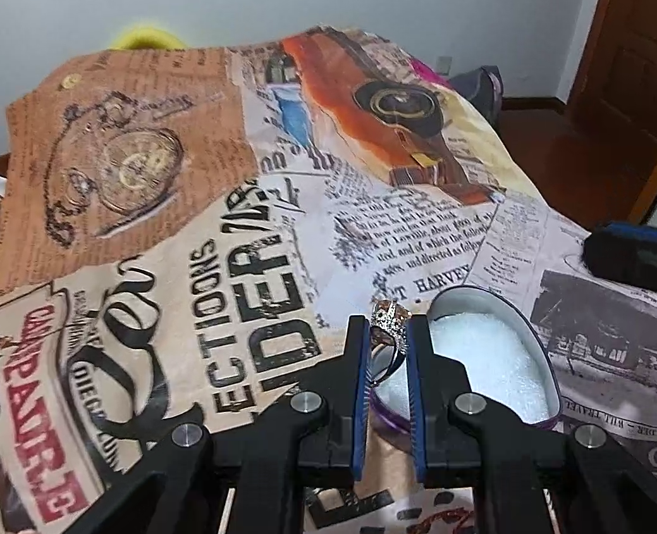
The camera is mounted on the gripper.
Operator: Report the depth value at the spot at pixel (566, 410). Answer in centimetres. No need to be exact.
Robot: Approx. 18 cm
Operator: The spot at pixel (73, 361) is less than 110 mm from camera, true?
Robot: No
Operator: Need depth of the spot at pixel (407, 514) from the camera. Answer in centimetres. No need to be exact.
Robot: Approx. 16 cm
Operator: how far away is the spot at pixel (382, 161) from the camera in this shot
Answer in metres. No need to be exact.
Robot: Approx. 0.52 m
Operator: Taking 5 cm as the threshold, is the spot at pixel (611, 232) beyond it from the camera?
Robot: Yes
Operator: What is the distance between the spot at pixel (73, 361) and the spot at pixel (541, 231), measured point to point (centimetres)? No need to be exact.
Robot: Approx. 37 cm
